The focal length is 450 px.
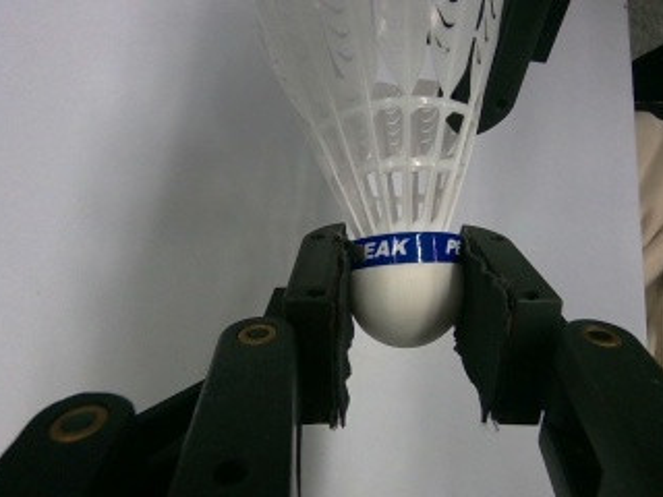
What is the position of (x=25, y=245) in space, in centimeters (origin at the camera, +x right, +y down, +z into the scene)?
(-12.7, -0.1, 19.5)

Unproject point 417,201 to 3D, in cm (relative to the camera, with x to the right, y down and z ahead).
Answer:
(1.7, -0.9, 8.6)

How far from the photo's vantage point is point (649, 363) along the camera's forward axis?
61mm

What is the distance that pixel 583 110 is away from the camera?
0.712ft

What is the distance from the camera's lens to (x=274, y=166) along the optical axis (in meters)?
0.206

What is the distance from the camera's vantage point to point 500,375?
75 mm

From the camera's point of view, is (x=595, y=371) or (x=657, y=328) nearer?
(x=595, y=371)

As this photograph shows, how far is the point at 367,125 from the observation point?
83mm

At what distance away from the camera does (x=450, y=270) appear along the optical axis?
0.086 metres

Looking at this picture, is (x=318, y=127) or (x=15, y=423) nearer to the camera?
(x=318, y=127)

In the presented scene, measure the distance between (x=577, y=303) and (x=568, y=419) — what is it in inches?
5.90

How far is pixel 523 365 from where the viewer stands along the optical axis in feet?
0.243

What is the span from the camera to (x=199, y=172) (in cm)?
20.5

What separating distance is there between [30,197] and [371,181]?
17.8 centimetres

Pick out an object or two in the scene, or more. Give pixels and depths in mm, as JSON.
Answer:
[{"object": "cork", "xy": [405, 305], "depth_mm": 83}]

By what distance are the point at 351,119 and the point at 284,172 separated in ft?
0.407

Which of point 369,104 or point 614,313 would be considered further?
point 614,313

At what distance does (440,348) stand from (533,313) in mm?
125
